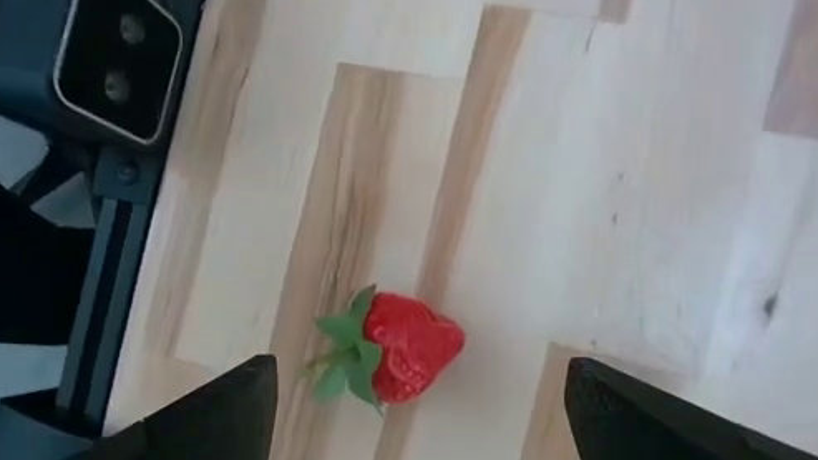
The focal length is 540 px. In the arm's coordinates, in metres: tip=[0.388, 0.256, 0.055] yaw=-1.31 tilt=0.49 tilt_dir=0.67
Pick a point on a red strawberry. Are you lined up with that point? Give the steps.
Red strawberry: pixel (404, 351)
Going straight down, the gripper lands at: (441, 366)
Offset right in the image: about -0.009 m
Offset up in the image: about 0.005 m
Image right, in the arm's axes = (cos(yaw), sin(yaw)) = (cos(-1.31), sin(-1.31)) = (0.258, -0.966)
Image up, in the arm's axes = (-sin(yaw), cos(yaw)) = (0.966, 0.258)
Move = offset right * image right + offset up * image up = -0.009 * (0.258, -0.966) + 0.005 * (0.966, 0.258) = (0.003, 0.010) m
Goal = tip + move = (0.388, 0.256) + (0.003, 0.010) = (0.391, 0.266) m
Length of the move = sqrt(0.003^2 + 0.010^2) = 0.010 m
Lined up (within 0.02 m)? 0.010 < 0.02, so yes
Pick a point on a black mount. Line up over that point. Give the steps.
Black mount: pixel (108, 53)
Going straight down, the gripper lands at: (441, 366)
Offset right in the image: about -0.093 m
Offset up in the image: about 0.089 m
Image right, in the arm's axes = (cos(yaw), sin(yaw)) = (cos(-1.31), sin(-1.31)) = (0.258, -0.966)
Image up, in the arm's axes = (-sin(yaw), cos(yaw)) = (0.966, 0.258)
Move = offset right * image right + offset up * image up = -0.093 * (0.258, -0.966) + 0.089 * (0.966, 0.258) = (0.062, 0.113) m
Goal = tip + move = (0.388, 0.256) + (0.062, 0.113) = (0.450, 0.369) m
Length of the move = sqrt(0.062^2 + 0.113^2) = 0.129 m
Lined up already (within 0.02 m)? 0.129 >= 0.02, so no
